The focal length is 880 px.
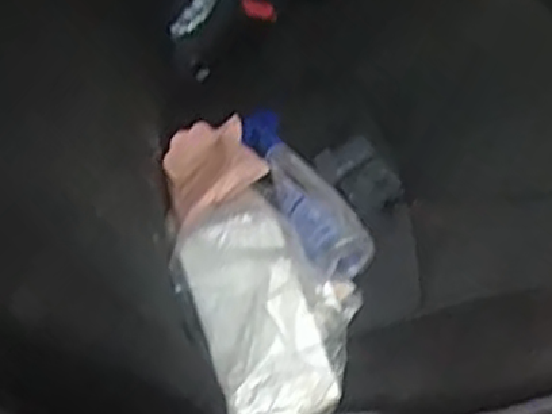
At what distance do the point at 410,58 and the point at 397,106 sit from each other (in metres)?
0.06

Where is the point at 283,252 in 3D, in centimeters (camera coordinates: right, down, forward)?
(0.7, 4.3, 83.6)

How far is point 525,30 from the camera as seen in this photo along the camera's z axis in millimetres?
895

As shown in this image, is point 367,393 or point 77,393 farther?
point 367,393

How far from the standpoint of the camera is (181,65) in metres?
1.07

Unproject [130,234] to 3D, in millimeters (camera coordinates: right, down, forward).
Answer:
(-135, 26, 828)

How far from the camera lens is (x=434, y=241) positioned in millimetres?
870

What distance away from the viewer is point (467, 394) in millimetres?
818

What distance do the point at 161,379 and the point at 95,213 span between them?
156 mm

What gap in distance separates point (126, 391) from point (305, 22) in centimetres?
50.9

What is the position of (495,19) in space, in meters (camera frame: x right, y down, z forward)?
(0.230, -0.196, 0.914)

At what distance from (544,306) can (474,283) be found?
0.220 ft

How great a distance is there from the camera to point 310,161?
92.5 cm

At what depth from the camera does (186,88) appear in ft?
3.54

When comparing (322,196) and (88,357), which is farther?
(322,196)

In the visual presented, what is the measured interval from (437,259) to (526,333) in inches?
4.44

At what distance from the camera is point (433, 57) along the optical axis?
93.6 centimetres

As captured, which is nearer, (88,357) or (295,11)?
(88,357)

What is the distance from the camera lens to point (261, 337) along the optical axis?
78.8cm

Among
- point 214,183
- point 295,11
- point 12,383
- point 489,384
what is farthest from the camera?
point 295,11

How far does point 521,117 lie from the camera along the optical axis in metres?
0.87

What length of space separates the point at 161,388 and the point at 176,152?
1.081ft

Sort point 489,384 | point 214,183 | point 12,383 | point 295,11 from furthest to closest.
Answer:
point 295,11 → point 214,183 → point 489,384 → point 12,383
